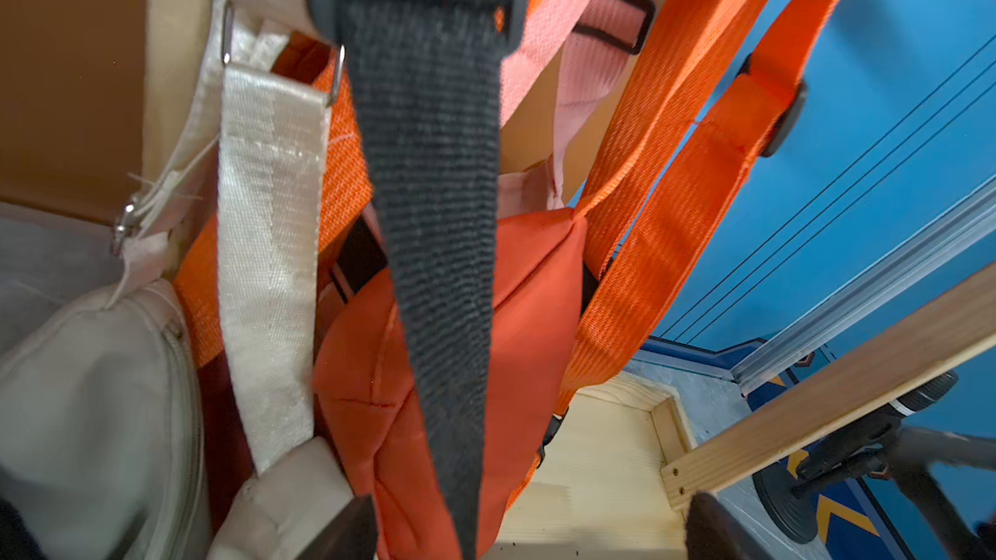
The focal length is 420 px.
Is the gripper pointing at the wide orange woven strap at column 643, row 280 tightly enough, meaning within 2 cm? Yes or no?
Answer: No
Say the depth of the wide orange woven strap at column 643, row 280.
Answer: Roughly 23.3 cm
